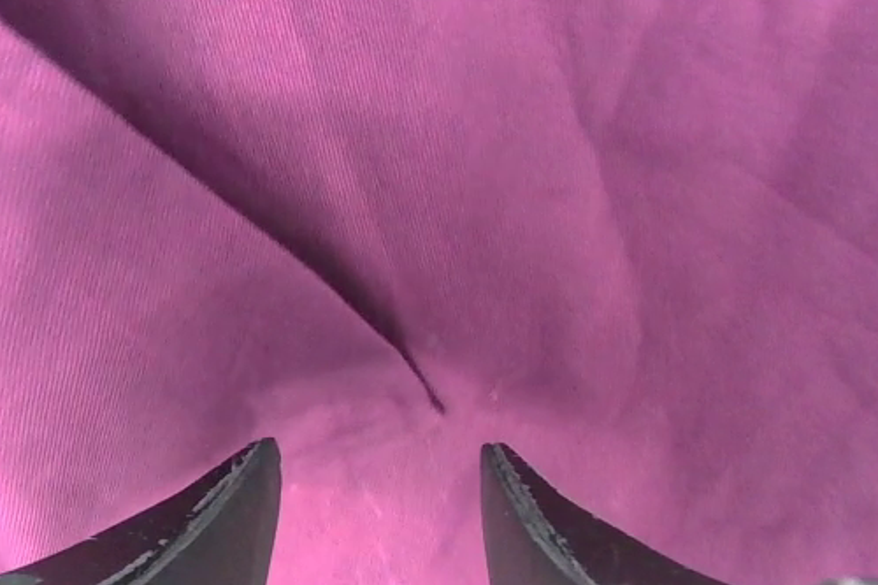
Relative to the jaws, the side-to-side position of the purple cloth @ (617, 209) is 1.7 inches to the right.
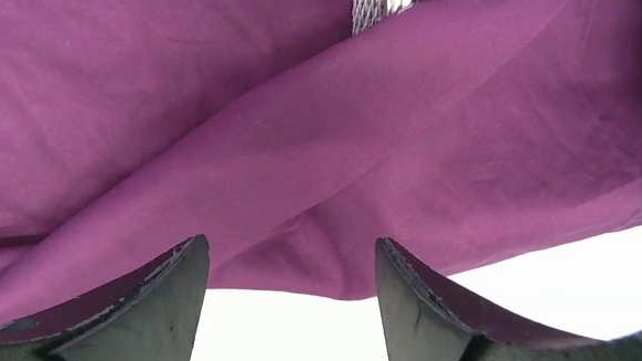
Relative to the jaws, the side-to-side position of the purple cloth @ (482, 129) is 4.5 inches to the right.
